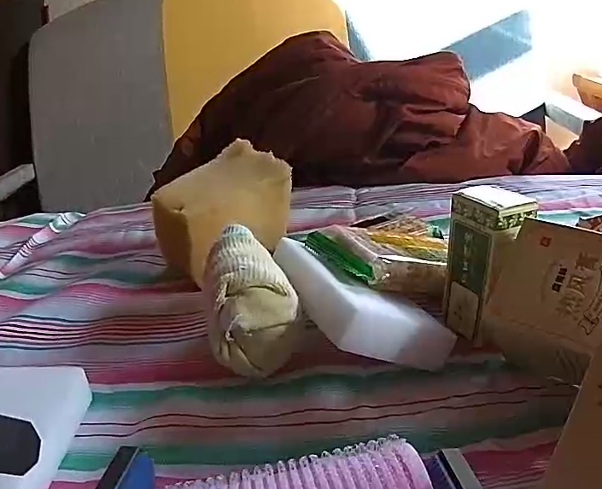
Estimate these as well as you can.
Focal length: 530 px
Pixel (87,276) is at a depth of 37.0 cm.
Of pixel (405,427) and pixel (151,124), the lower depth value goes to pixel (405,427).
The image puts pixel (481,249) at a depth of 23.4 cm.
As far as I can tell, pixel (203,81) is 103.4 cm from the camera.
